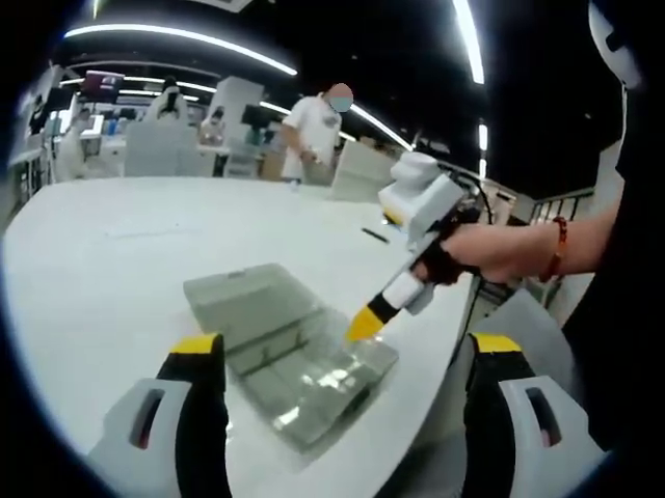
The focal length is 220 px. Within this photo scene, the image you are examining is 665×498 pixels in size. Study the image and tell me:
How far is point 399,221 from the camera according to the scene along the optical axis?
213mm

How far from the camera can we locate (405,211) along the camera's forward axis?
0.195 m

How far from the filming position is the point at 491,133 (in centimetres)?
311.2

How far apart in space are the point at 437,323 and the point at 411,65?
139.81 inches

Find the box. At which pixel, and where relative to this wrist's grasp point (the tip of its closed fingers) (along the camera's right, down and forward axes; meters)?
[291, 357], offset (-0.060, 0.094, 0.117)

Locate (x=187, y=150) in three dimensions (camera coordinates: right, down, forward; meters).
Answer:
(-0.838, -0.490, 0.908)

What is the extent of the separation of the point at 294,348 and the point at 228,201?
0.615m

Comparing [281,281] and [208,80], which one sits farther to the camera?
[208,80]

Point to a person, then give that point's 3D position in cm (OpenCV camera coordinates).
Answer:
[315,129], at (-18.8, -78.8, 140.6)

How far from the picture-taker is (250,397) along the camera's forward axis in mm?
169

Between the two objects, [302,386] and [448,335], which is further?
[448,335]

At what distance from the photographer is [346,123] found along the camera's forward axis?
4.557m

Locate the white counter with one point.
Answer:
(114, 249)

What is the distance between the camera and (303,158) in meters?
1.422

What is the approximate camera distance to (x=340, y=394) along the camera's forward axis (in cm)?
20.9

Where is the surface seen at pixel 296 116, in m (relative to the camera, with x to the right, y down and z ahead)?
(-0.312, -0.855, 1.324)

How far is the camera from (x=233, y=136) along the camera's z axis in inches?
120.02

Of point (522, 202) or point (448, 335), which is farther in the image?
point (522, 202)

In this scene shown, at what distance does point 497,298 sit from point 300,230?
3.115 metres

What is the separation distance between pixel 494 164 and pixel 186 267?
5845 millimetres
